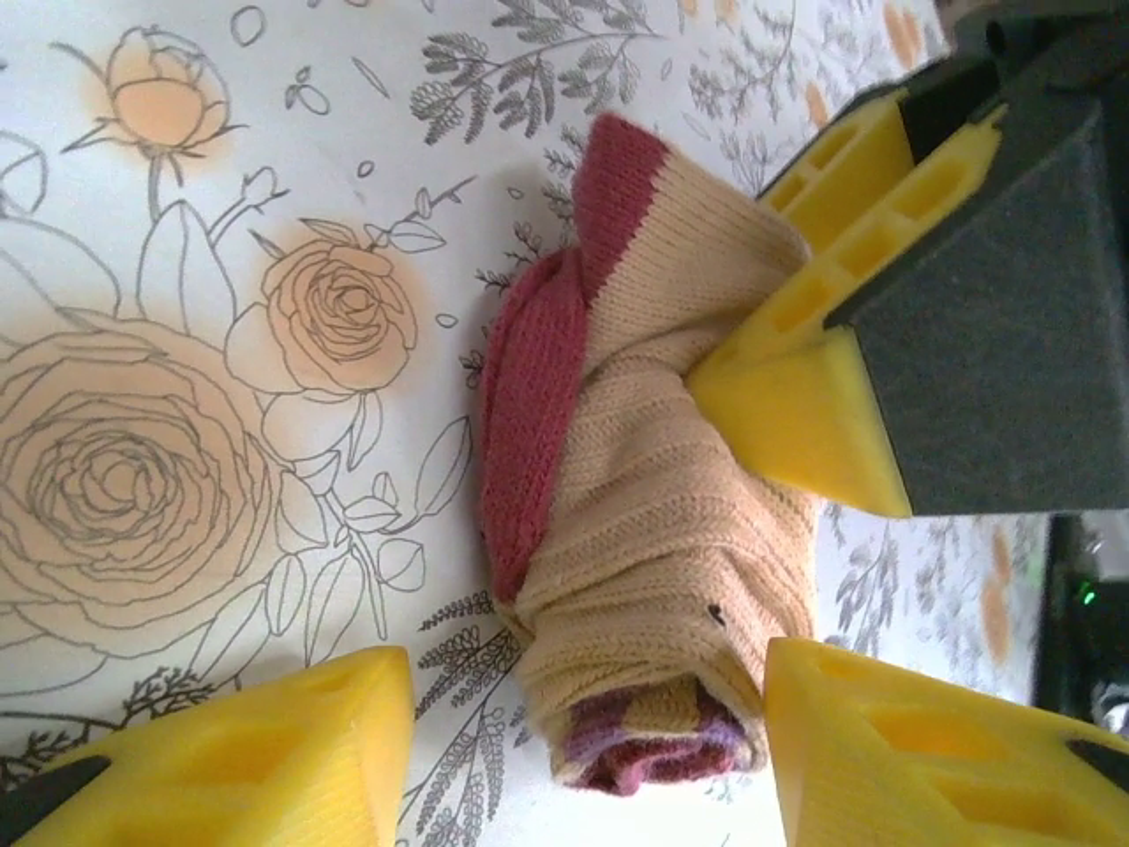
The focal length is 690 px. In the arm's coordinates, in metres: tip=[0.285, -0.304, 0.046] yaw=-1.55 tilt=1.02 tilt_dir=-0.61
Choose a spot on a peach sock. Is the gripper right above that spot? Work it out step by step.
Peach sock: pixel (662, 512)
Where the gripper would land: (558, 675)
Error right in the image: about 0.012 m
Error up in the image: about 0.023 m
Image right, in the arm's axes = (cos(yaw), sin(yaw)) = (cos(-1.55), sin(-1.55)) = (0.021, -1.000)
Image up, in the arm's axes = (-sin(yaw), cos(yaw)) = (1.000, 0.021)
Move = error right * image right + error up * image up = 0.012 * (0.021, -1.000) + 0.023 * (1.000, 0.021) = (0.023, -0.012) m
Goal = tip + move = (0.285, -0.304) + (0.023, -0.012) = (0.308, -0.316) m
Length of the move = sqrt(0.023^2 + (-0.012)^2) = 0.026 m
Lined up (within 0.02 m)? 0.026 >= 0.02, so no
